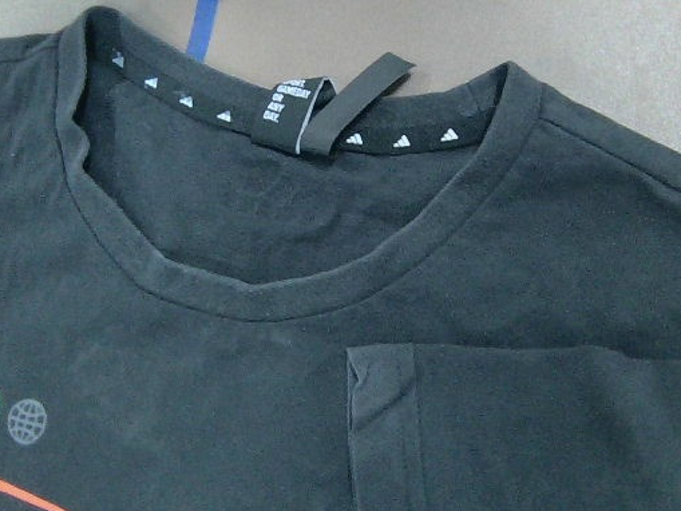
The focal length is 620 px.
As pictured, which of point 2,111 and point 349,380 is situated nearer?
point 349,380

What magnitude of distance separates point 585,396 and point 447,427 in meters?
0.049

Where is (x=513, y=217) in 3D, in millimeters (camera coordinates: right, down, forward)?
(66, -15, 235)

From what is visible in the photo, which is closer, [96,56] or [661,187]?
[661,187]

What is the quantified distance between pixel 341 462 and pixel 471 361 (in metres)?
0.060

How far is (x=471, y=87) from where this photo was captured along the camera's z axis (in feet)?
0.811

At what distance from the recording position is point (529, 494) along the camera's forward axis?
0.213m

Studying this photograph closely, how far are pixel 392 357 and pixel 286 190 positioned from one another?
0.081 metres

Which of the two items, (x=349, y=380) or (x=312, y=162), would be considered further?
(x=312, y=162)

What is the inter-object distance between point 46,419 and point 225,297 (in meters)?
0.088

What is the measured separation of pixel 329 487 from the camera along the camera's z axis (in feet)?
0.749

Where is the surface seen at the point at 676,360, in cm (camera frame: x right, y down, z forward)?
(11.7, 3.7, 21.7)

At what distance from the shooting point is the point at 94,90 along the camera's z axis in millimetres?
278

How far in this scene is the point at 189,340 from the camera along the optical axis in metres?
0.248

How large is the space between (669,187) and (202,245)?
0.596 feet

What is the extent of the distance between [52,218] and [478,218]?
0.592 ft

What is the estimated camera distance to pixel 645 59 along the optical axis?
0.794ft

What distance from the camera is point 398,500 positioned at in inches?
8.73

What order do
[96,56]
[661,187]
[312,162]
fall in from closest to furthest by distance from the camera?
1. [661,187]
2. [312,162]
3. [96,56]

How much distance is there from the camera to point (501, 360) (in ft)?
0.737

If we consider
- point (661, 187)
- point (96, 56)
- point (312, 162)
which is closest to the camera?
point (661, 187)

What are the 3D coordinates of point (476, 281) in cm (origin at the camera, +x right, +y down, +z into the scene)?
(5.1, 1.0, 23.4)

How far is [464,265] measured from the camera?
0.236 metres
